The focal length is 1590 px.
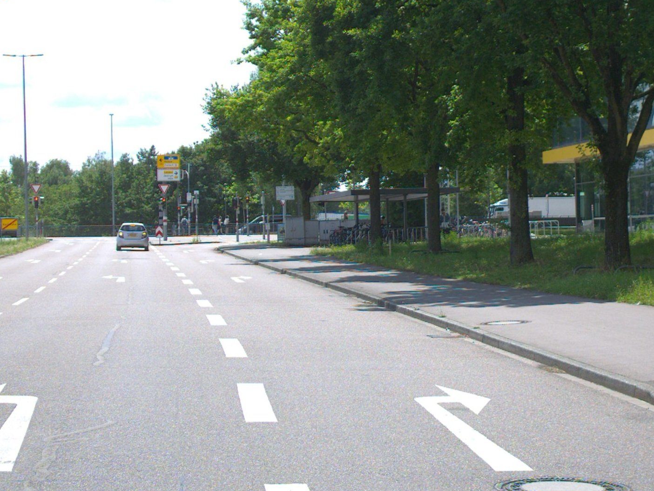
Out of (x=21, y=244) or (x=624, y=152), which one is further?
(x=21, y=244)

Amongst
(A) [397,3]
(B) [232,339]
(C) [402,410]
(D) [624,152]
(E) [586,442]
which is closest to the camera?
(E) [586,442]

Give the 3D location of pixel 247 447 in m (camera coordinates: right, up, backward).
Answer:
(-0.55, -1.38, -10.96)

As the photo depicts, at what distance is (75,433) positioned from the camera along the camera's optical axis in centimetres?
1160

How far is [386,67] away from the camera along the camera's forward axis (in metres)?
42.1

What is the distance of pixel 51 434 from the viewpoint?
11.5 m

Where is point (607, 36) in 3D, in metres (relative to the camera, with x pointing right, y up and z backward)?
(5.92, 4.38, -33.64)

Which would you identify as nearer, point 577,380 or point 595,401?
point 595,401

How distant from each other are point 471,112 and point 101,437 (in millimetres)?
34552

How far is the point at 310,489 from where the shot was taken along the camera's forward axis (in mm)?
9237

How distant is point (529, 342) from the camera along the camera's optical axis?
19888 mm

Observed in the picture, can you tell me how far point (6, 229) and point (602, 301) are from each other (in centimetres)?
5332

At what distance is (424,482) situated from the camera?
376 inches

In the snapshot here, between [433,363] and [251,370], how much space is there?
235 cm

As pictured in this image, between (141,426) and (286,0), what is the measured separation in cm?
5676

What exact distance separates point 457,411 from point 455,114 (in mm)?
34646

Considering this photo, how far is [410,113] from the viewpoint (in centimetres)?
4650

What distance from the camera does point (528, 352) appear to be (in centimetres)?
1920

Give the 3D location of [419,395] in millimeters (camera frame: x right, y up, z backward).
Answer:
(840, -1357, -14517)

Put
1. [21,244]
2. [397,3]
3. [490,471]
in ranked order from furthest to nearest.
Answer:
[21,244]
[397,3]
[490,471]

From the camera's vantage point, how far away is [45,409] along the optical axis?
13.2 meters

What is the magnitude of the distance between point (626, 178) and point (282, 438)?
25255 millimetres

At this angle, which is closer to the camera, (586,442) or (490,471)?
(490,471)
